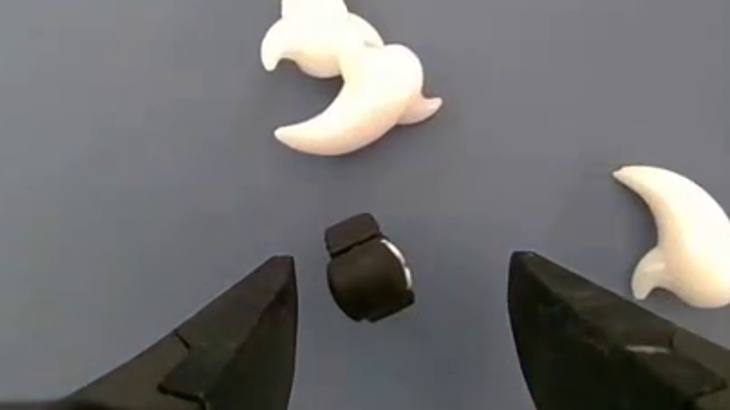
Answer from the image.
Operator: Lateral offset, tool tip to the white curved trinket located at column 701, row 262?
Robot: 6.1 centimeters to the right
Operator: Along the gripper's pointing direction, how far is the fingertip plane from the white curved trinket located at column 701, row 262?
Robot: 0.9 centimeters
